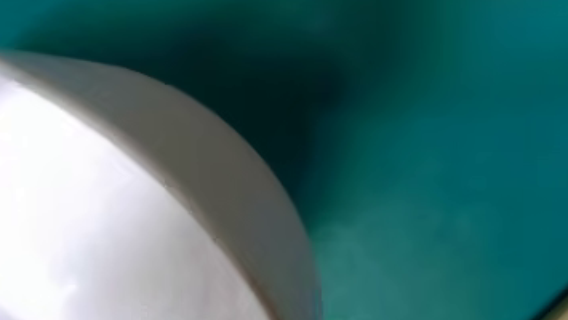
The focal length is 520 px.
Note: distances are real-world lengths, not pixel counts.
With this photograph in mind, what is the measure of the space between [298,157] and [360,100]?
0.078 ft

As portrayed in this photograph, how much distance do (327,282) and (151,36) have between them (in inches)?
3.38

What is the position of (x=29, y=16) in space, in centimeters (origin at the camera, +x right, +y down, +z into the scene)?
(-6.9, -3.9, 14.6)

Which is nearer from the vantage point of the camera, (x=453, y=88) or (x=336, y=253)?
(x=453, y=88)

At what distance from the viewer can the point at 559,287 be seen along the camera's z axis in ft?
0.47

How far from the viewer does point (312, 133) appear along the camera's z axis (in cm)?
14.1

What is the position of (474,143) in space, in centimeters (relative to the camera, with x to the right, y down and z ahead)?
(5.0, -0.4, 13.3)

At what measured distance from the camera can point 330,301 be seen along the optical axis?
0.516 feet

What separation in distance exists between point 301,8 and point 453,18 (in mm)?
37

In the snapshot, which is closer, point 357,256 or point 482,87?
point 482,87

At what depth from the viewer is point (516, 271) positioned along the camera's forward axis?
143 mm

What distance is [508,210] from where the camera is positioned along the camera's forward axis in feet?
0.45

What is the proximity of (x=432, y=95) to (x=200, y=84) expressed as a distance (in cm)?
6.2

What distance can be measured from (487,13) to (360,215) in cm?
6.2

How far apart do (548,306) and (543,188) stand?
3.7 cm

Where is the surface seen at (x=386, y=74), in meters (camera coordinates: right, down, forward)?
(0.026, -0.022, 0.132)

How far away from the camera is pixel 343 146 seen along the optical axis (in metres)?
0.14

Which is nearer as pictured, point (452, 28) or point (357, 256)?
point (452, 28)

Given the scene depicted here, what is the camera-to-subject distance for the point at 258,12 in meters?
0.13

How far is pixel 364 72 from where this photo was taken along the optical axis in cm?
13.3

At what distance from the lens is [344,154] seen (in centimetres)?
14.1
